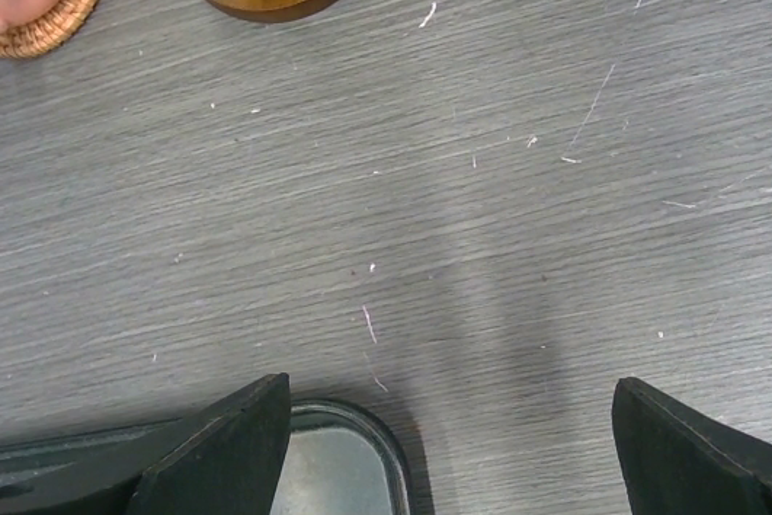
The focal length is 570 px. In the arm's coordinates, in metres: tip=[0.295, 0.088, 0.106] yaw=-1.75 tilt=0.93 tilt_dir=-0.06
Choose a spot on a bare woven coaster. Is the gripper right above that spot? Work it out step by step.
Bare woven coaster: at (44, 34)
Where the gripper would land: (489, 374)
Error right in the picture ≈ -0.208 m
Error up in the picture ≈ 0.160 m
Picture right, in the arm's axes = (cos(yaw), sin(yaw)) = (cos(-1.75), sin(-1.75)) = (-0.178, -0.984)
Picture up, in the arm's axes = (-sin(yaw), cos(yaw)) = (0.984, -0.178)
Move = error right · picture right + error up · picture up = -0.208 · (-0.178, -0.984) + 0.160 · (0.984, -0.178) = (0.194, 0.176) m
New position = tip + move = (0.295, 0.088) + (0.194, 0.176) = (0.489, 0.264) m
Length of the move = √(0.194² + 0.176²) = 0.262 m
Lined up (within 0.02 m)? 0.262 ≥ 0.02, so no
